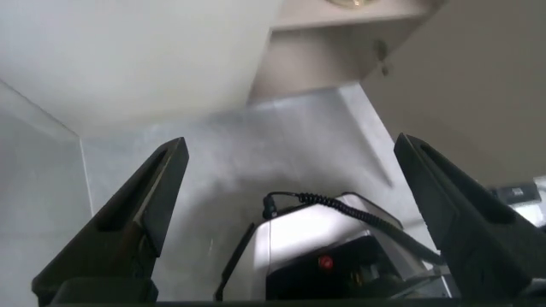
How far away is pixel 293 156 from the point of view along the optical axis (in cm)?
83.6

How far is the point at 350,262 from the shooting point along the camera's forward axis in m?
0.562

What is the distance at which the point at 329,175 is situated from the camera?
85.4 centimetres

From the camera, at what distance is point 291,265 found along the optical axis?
0.533m

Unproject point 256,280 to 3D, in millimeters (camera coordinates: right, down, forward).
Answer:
(-30, 231, 503)

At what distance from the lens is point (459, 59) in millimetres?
546

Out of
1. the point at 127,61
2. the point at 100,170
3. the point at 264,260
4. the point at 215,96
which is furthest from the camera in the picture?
the point at 100,170

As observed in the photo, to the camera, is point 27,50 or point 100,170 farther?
point 100,170

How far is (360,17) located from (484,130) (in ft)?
1.116

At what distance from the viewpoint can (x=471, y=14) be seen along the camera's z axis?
49.5cm

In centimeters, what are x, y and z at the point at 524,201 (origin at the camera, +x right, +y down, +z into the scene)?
(87.7, 16.8, 96.7)

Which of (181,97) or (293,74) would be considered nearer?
(181,97)

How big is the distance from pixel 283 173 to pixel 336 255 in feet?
1.021

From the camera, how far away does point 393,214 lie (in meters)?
0.889

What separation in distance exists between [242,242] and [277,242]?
70 millimetres

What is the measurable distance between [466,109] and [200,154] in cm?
63.1

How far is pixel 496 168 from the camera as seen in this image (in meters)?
0.566

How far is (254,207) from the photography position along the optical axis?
0.774 m

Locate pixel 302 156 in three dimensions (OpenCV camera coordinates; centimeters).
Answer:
(8.9, 0.8, 84.4)

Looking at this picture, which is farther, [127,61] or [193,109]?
[193,109]

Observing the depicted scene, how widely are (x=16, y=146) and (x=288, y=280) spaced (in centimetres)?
51.9

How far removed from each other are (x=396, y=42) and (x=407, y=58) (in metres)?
0.050

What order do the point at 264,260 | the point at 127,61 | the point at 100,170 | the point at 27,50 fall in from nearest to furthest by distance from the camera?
the point at 27,50, the point at 127,61, the point at 264,260, the point at 100,170
